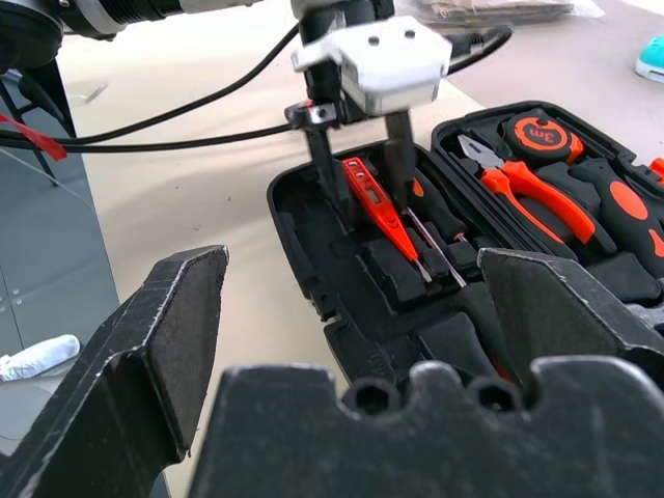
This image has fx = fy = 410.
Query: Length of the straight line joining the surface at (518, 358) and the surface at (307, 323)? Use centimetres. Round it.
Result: 19 centimetres
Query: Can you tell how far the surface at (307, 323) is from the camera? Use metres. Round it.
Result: 0.27 metres
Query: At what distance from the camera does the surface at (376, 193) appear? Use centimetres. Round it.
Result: 30 centimetres
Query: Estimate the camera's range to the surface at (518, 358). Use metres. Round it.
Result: 0.09 metres
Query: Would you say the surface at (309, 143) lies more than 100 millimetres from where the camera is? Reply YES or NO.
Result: YES
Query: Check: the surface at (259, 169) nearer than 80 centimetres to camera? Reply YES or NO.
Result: YES
